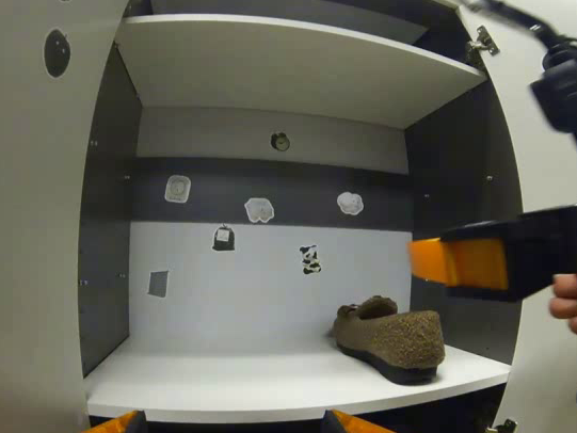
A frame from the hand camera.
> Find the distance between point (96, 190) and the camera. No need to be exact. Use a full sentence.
The z-distance from the camera to point (96, 190) is 32 centimeters.
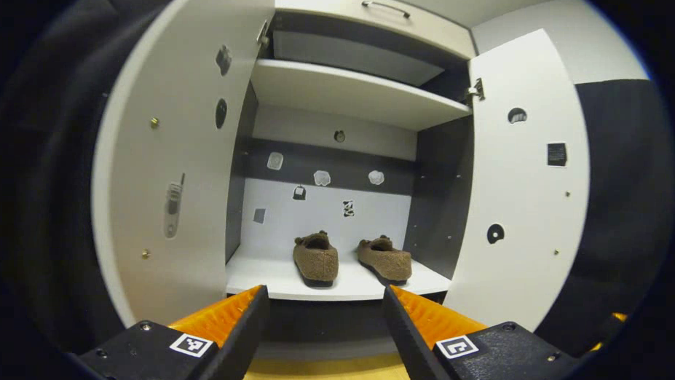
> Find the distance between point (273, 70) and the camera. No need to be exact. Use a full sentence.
The z-distance from the camera to point (273, 70) is 37 centimeters.
